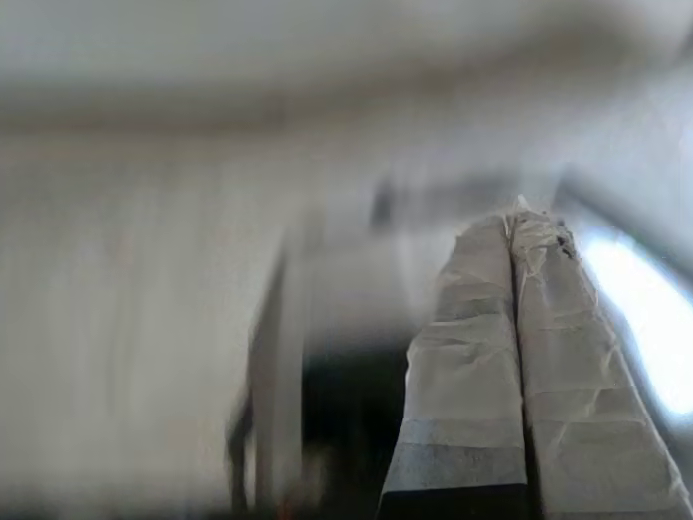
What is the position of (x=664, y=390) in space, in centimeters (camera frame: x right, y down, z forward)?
(22.2, 9.2, 42.0)

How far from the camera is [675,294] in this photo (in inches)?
16.04

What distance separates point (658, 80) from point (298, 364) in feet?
1.44

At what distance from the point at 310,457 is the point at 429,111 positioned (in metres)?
0.40

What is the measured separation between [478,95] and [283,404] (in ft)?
1.27

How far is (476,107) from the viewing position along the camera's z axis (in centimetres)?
70.4

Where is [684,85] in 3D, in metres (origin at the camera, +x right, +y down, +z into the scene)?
(0.323, -0.168, 0.575)

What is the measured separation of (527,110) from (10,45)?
0.47m

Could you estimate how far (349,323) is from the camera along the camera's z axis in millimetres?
566

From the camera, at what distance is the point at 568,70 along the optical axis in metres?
0.64

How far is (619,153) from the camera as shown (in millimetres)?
623

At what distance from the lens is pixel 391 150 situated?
0.78 meters

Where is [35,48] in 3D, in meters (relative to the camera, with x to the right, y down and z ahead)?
(-0.169, -0.117, 0.392)

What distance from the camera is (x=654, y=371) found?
42.1cm

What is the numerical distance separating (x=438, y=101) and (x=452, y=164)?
74mm

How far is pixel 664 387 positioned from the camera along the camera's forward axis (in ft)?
1.38

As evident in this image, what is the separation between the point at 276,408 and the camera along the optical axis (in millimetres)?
630
